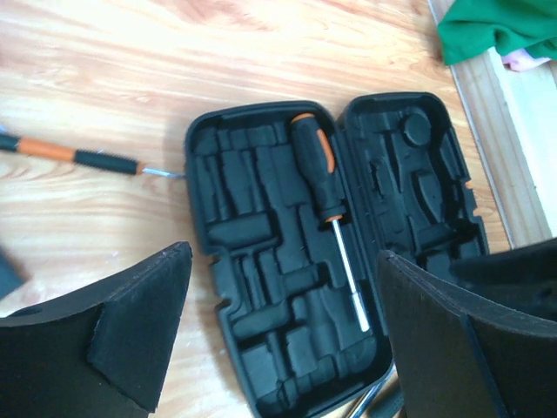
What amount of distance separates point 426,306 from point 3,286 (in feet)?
0.81

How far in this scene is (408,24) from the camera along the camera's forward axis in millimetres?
418

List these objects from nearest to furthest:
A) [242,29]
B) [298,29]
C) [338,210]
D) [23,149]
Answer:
[23,149] → [338,210] → [242,29] → [298,29]

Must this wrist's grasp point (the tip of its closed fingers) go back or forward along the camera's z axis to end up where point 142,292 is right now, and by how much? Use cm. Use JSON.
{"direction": "back", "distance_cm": 4.9}

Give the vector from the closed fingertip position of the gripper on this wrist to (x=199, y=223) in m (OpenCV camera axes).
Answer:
(-0.061, -0.010, 0.101)

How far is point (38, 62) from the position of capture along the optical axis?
0.25 m

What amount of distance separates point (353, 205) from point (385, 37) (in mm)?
224

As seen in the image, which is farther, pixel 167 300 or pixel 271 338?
pixel 271 338

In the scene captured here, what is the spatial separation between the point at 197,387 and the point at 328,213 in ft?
0.58

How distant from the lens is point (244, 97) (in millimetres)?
313

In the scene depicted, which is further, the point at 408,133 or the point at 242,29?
the point at 408,133

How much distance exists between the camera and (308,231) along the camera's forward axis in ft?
0.96

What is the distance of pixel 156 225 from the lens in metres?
0.27

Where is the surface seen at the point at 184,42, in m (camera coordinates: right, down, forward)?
(-0.087, -0.149, 0.296)

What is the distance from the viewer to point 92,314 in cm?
7.5

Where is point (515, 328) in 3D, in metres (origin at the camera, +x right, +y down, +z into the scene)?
(0.044, 0.022, 0.064)

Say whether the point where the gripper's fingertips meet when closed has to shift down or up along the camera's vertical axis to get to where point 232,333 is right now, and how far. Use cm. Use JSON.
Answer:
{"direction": "down", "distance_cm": 7.1}

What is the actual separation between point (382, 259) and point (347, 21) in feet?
1.09

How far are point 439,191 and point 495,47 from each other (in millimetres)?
185

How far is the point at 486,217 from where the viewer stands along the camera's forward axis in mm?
427

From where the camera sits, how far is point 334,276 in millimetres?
299

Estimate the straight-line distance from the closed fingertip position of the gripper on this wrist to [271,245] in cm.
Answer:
13.2

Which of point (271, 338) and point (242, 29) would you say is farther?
point (242, 29)

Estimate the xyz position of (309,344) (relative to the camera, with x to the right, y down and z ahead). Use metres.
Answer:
(0.021, 0.108, 0.278)

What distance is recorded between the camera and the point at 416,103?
0.37m

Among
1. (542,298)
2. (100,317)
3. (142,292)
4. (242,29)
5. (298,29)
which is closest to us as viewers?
(100,317)

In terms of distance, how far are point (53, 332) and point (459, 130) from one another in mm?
470
